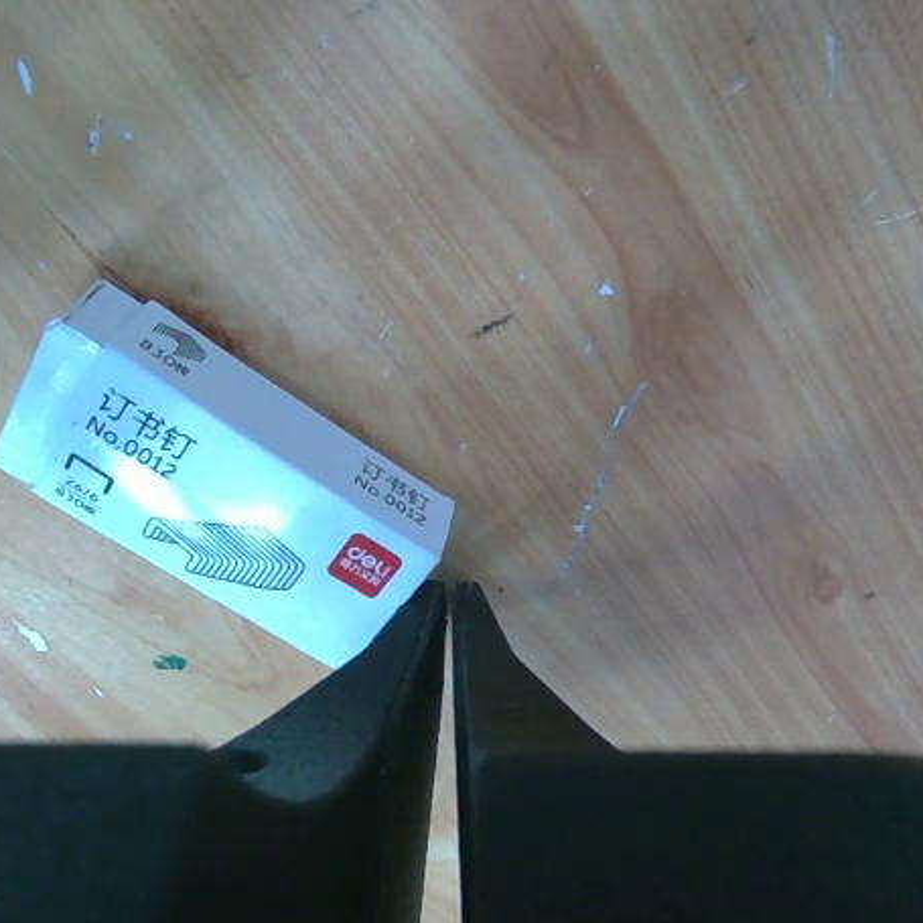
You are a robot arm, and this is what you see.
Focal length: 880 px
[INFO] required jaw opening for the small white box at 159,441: 3.1 cm.
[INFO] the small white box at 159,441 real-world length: 6.0 cm.
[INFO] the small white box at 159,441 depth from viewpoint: 11.9 cm.
